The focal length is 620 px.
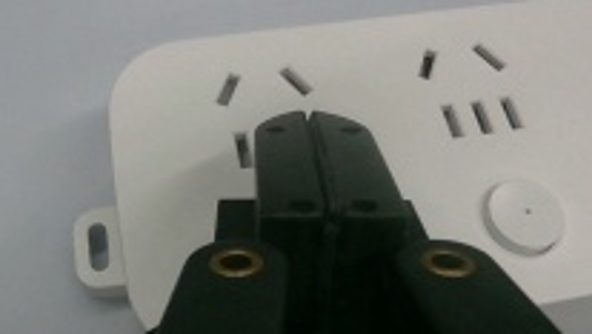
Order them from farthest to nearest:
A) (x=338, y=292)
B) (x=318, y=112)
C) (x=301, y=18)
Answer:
1. (x=301, y=18)
2. (x=318, y=112)
3. (x=338, y=292)

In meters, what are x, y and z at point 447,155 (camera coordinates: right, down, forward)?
(0.029, -0.002, 0.123)

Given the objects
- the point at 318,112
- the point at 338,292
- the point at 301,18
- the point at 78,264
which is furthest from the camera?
the point at 301,18

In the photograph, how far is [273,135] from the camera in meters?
0.099

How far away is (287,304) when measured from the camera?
71mm

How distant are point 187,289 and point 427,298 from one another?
2.7 cm

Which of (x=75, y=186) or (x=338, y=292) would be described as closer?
(x=338, y=292)

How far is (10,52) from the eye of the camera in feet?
0.532

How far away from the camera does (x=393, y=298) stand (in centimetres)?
7.5

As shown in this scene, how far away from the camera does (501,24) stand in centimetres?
14.1

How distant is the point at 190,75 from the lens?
0.127m

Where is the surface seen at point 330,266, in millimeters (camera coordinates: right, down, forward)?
(4, 13, 80)

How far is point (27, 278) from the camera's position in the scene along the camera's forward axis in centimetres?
13.3

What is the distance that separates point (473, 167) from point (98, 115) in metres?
0.091

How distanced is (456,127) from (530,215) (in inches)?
0.91

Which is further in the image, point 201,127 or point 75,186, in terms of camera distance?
point 75,186

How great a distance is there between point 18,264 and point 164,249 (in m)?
0.048

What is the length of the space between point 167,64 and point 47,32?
59 mm

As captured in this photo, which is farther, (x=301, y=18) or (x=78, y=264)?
(x=301, y=18)

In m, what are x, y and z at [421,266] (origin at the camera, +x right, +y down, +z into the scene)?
(0.015, 0.012, 0.075)

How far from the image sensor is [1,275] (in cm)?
13.3

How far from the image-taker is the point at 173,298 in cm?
6.9

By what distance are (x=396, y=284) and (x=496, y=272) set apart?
1.2cm
